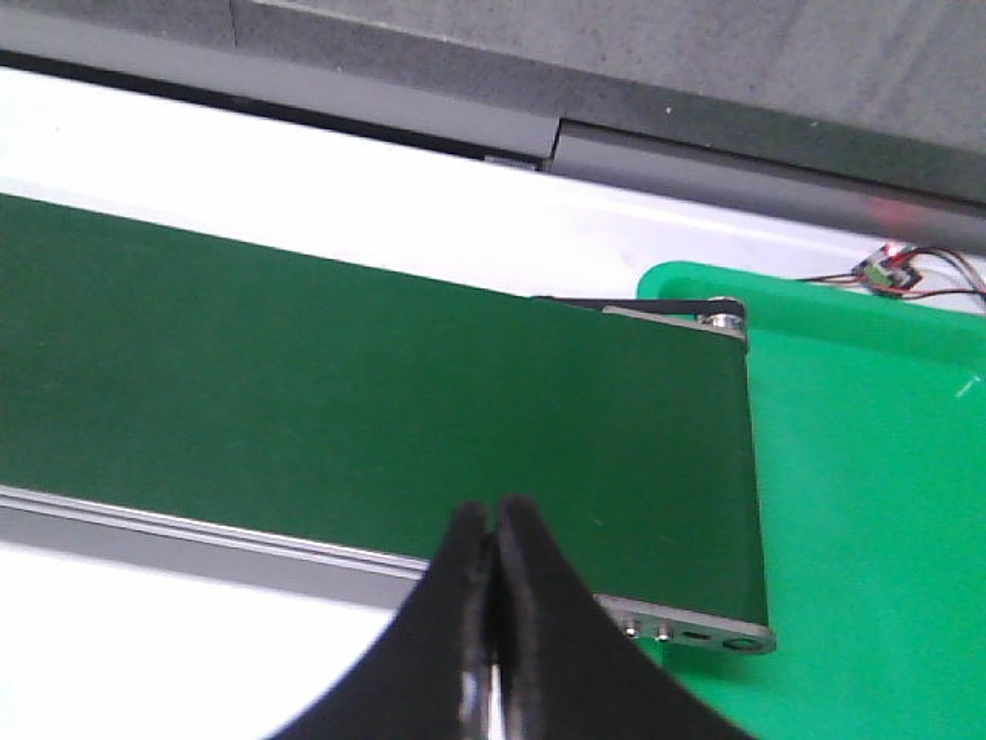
Along the gripper's pointing direction, how far is the fingertip plane from the bright green tray near x=868, y=386? Use meters. Tell me briefly.
About 0.351 m along the axis.
Which side of the fingers is the bright green tray near x=868, y=386 on, and how far over? Use meters. Tell me briefly.
Estimate: 0.236 m right.
